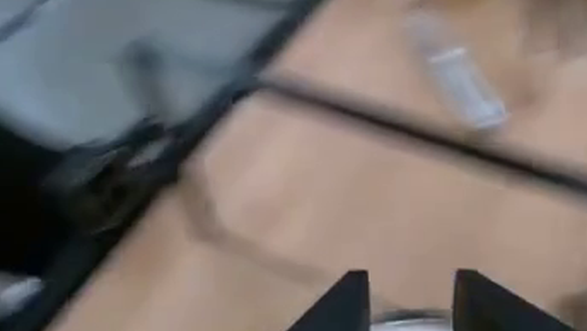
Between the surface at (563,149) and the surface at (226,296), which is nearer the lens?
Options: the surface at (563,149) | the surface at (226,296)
the surface at (226,296)
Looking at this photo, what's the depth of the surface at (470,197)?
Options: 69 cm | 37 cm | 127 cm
37 cm
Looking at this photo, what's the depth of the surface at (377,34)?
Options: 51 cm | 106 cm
51 cm
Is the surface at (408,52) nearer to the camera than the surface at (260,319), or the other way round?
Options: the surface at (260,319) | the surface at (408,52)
the surface at (260,319)
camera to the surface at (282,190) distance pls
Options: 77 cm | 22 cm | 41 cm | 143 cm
41 cm
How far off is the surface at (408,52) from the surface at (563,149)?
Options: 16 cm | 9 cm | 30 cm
16 cm
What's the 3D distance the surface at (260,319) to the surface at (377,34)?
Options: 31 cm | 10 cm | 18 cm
31 cm
